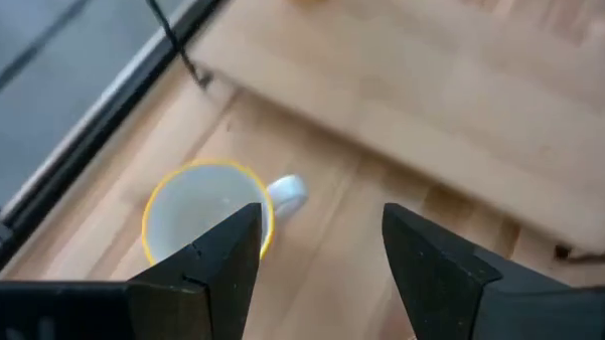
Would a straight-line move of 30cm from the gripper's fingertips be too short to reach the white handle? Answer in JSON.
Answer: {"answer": false}
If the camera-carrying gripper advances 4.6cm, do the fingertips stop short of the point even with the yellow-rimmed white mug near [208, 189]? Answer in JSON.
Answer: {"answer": true}
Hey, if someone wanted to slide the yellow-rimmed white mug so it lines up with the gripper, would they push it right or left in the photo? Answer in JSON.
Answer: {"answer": "right"}
